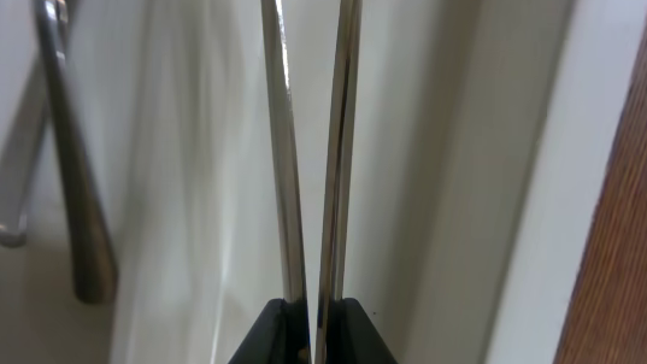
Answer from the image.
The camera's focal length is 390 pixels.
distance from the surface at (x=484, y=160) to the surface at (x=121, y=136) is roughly 131 millimeters
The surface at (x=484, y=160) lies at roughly 114 millimeters from the camera.
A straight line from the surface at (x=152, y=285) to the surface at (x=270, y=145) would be 74 millimeters long.
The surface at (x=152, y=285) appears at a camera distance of 155 millimeters.
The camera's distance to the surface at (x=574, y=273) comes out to 90 millimeters.
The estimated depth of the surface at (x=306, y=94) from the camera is 140 millimeters.
